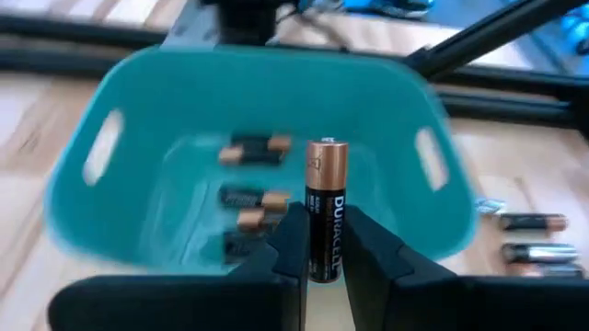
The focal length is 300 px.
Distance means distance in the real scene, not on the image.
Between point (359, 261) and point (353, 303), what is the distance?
0.016 metres

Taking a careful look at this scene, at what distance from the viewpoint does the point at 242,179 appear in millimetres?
235

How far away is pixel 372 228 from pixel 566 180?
0.306 m

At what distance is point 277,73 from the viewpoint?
8.72 inches

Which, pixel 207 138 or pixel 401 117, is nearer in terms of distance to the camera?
pixel 401 117

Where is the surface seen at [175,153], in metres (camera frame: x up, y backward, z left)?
(0.013, -0.243, 0.100)

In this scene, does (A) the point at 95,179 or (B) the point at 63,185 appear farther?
(A) the point at 95,179

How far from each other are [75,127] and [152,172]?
0.098m

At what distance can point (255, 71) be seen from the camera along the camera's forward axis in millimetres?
219

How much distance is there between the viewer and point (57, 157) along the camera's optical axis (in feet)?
0.765

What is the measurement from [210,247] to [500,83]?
359 millimetres

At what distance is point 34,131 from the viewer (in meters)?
0.245

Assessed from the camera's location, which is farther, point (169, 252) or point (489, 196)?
point (489, 196)

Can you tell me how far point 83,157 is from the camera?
0.149m

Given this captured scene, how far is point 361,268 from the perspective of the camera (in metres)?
0.078

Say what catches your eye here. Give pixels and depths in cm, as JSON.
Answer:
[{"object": "black-and-copper battery", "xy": [326, 207], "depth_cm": 9.2}]

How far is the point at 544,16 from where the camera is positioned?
22.8 centimetres

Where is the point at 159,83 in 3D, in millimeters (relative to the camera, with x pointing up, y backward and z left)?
(61, -210, 98)
